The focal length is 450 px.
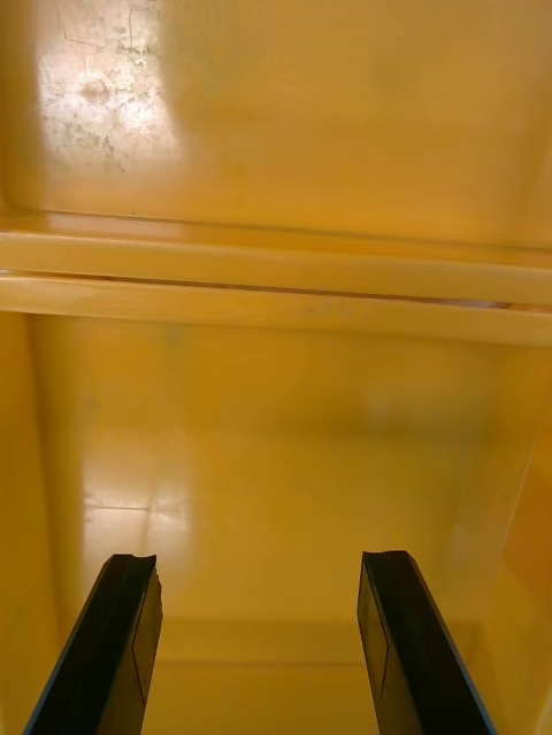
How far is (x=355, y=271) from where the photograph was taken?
17.7cm

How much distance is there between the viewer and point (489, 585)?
314mm

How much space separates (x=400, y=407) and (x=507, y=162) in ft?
0.463

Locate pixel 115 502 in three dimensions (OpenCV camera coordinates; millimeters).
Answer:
(-93, 91, 281)

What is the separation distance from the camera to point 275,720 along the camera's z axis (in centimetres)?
32.5

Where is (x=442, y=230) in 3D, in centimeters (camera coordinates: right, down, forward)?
(9.3, -6.6, 23.5)

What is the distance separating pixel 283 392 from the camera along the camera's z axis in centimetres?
26.1

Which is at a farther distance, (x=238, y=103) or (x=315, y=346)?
(x=315, y=346)

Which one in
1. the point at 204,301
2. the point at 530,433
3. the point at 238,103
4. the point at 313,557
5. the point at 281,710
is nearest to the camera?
the point at 204,301

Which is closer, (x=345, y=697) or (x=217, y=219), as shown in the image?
(x=217, y=219)

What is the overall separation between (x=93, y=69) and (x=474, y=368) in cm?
25.0

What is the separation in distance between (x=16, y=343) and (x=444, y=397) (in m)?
0.238

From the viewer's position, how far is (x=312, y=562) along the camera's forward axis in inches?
11.88

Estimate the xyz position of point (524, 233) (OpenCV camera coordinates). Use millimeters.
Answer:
(138, -65, 238)

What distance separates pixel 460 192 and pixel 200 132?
0.134 m

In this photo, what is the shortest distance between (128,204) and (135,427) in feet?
0.408

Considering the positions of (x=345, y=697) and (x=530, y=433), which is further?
(x=345, y=697)

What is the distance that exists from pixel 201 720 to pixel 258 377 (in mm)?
256

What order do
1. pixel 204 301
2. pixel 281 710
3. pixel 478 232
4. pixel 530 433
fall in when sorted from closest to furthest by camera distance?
pixel 204 301 < pixel 478 232 < pixel 530 433 < pixel 281 710

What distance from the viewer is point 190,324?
0.182 metres

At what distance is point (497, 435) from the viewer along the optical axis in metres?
0.277

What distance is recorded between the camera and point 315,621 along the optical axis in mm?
318

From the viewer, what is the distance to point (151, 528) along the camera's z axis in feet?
0.944
